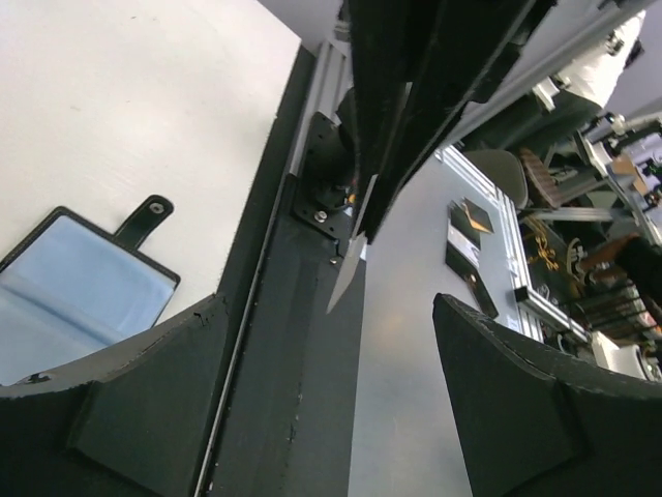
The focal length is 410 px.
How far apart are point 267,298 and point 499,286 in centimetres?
49.8

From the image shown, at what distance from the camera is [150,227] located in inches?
12.84

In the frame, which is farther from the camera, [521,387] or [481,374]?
[481,374]

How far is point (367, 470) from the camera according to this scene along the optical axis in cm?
37.7

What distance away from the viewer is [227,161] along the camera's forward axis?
42.4 cm

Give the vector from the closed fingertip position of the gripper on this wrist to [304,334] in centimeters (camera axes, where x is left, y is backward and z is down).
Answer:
(2.5, -24.3, 6.0)

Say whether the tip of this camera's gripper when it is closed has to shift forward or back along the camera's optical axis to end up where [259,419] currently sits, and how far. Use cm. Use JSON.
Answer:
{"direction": "forward", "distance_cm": 17.7}

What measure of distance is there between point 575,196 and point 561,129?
1.056 m

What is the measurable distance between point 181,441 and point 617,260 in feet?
11.403

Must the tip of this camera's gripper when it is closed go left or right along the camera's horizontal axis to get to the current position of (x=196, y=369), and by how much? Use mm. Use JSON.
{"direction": "left", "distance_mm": 37}

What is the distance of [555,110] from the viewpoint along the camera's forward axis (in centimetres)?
168.3

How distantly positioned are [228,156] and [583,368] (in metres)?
0.403

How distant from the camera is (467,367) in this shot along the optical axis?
0.371ft

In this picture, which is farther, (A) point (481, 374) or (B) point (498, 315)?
(B) point (498, 315)

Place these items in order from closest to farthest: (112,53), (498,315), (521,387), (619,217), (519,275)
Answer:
(521,387)
(112,53)
(498,315)
(519,275)
(619,217)

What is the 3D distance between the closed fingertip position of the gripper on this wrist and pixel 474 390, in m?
0.061

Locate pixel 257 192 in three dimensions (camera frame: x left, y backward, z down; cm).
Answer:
(8.1, -43.6, -6.7)

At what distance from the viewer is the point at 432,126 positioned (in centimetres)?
14.1

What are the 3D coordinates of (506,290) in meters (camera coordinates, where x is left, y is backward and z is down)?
(-0.318, -0.740, 0.065)

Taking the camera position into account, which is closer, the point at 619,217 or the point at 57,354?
the point at 57,354

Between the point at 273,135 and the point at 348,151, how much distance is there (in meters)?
0.095

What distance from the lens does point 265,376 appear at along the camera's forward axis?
13.69 inches

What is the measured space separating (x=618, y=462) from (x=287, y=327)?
13.39 inches

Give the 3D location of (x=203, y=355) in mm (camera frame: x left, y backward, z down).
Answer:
(39, -121, 30)

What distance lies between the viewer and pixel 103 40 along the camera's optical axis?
383mm

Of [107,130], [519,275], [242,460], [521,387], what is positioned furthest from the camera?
[519,275]

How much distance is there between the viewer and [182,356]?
0.105 meters
